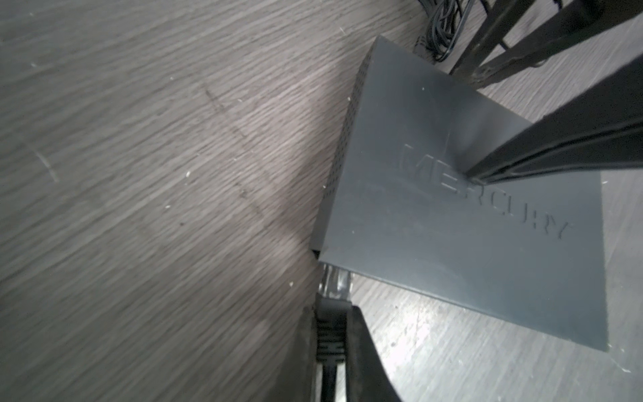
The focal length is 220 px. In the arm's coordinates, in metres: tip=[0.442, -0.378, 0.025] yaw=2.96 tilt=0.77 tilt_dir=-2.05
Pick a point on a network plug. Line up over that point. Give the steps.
Network plug: pixel (333, 295)
Where the gripper would land: (326, 321)
Error right in the picture ≈ 0.000 m
Error up in the picture ≈ 0.010 m
Picture right, in the arm's axes = (cos(yaw), sin(yaw)) = (cos(2.96), sin(2.96)) = (-0.984, 0.181)
Picture up, in the arm's axes = (-sin(yaw), cos(yaw)) = (-0.181, -0.984)
Move = error right * picture right + error up * picture up = 0.000 * (-0.984, 0.181) + 0.010 * (-0.181, -0.984) = (-0.002, -0.010) m
Goal = tip + move = (0.442, -0.378) + (-0.002, -0.010) = (0.440, -0.388) m
Length of the move = sqrt((-0.002)^2 + (-0.010)^2) = 0.010 m
Lined up already (within 0.02 m)? 0.010 < 0.02, so yes
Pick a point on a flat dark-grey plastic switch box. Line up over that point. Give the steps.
Flat dark-grey plastic switch box: pixel (452, 244)
Where the gripper would land: (326, 321)
Error right in the picture ≈ 0.055 m
Error up in the picture ≈ 0.029 m
Picture right, in the arm's axes = (cos(yaw), sin(yaw)) = (cos(2.96), sin(2.96)) = (-0.984, 0.181)
Picture up, in the arm's axes = (-sin(yaw), cos(yaw)) = (-0.181, -0.984)
Move = error right * picture right + error up * picture up = 0.055 * (-0.984, 0.181) + 0.029 * (-0.181, -0.984) = (-0.059, -0.019) m
Goal = tip + move = (0.442, -0.378) + (-0.059, -0.019) = (0.383, -0.397) m
Length of the move = sqrt((-0.059)^2 + (-0.019)^2) = 0.062 m
Lined up already (within 0.02 m)? 0.062 >= 0.02, so no
